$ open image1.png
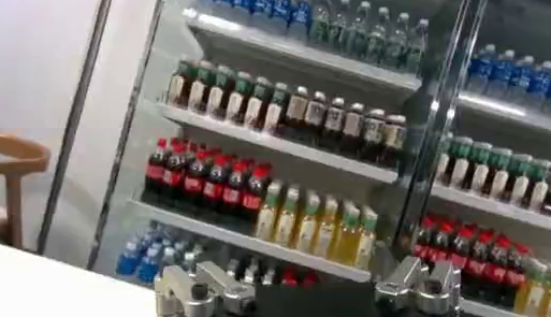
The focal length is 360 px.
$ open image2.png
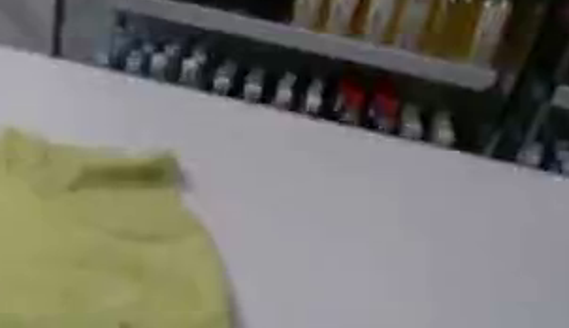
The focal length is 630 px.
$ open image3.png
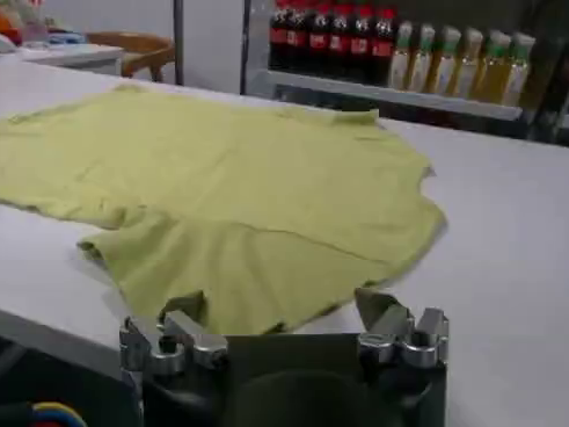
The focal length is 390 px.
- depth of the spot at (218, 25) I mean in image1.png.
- Approximately 1.32 metres
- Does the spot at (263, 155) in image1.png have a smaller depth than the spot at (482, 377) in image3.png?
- No
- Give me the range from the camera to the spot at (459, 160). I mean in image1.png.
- Approximately 1.22 metres
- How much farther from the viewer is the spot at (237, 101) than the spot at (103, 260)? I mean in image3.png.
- Approximately 0.43 metres
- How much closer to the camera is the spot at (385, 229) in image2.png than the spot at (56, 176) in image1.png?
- 1.40 metres
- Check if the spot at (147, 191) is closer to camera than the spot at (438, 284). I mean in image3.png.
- No
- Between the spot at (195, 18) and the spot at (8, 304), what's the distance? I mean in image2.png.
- Approximately 1.13 metres
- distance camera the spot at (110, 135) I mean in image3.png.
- Approximately 0.47 metres
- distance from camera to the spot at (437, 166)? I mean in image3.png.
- Approximately 0.48 metres
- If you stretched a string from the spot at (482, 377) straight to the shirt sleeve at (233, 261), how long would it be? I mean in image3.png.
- Approximately 0.16 metres
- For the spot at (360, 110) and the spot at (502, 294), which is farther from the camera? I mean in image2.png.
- The spot at (360, 110)
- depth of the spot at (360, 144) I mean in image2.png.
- Approximately 0.66 metres
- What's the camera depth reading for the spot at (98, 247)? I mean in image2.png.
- Approximately 0.39 metres
